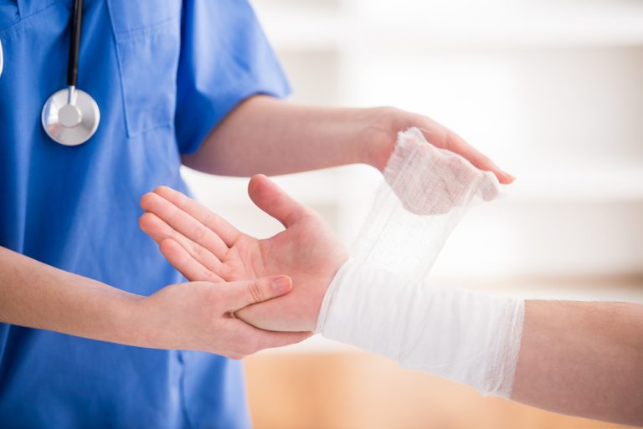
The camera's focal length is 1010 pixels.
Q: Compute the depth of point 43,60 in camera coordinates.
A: approx. 0.793 meters
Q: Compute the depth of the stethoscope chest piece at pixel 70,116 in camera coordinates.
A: approx. 0.784 meters
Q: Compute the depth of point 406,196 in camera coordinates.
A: approx. 0.869 meters
